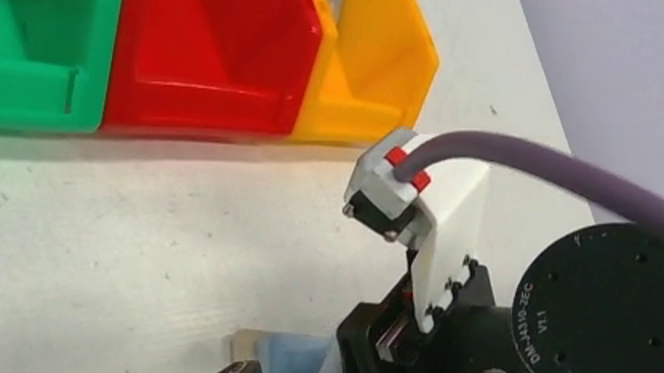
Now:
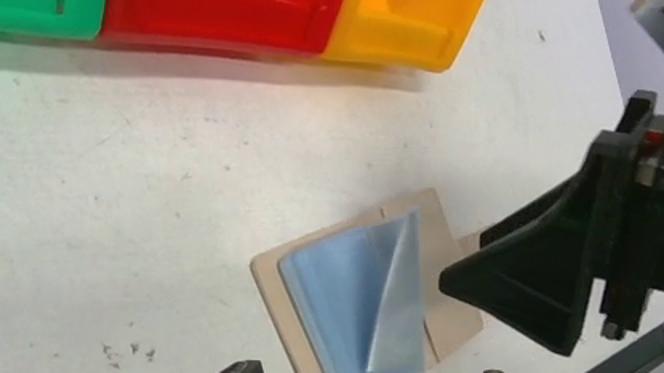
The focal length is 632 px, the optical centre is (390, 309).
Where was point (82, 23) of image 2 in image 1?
[85, 119]
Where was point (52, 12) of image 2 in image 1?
[60, 112]
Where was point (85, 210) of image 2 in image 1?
[87, 274]
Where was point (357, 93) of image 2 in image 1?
[324, 167]
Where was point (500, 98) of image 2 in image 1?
hidden
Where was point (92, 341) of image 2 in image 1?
out of view
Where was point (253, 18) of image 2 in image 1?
[229, 108]
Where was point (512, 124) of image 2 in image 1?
hidden
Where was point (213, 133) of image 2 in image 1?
[197, 206]
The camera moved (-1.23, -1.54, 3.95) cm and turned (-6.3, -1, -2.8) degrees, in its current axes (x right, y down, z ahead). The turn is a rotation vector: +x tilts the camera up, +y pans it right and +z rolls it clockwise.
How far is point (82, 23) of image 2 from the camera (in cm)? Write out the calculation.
Same point in image 1: (85, 119)
Lens distortion: small
Without the rotation = (85, 119) rotated by (6.3, 1, 2.8) degrees = (98, 27)
Shift in x = 98 - 82 = 16 px
Pixels from centre = 98 - 390 = -292 px
Depth = (focal length * move right - pixels from centre * move ahead) / shift = (632 * (-1.23) - (-292) * 3.95) / 16 = (-777.36 - (-1153.4)) / 16 = 376.04 / 16 = 23.5 cm
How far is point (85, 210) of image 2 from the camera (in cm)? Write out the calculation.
Same point in image 1: (87, 274)
Lens distortion: small
Without the rotation = (87, 274) rotated by (6.3, 1, 2.8) degrees = (100, 190)
Shift in y = 190 - 210 = -20 px
Pixels from centre = 190 - 309 = -119 px
Depth = (focal length * move down - pixels from centre * move ahead) / shift = (632 * (-1.54) - (-119) * 3.95) / (-20) = (-973.28 - (-470.05)) / (-20) = -503.23 / (-20) = 25.2 cm
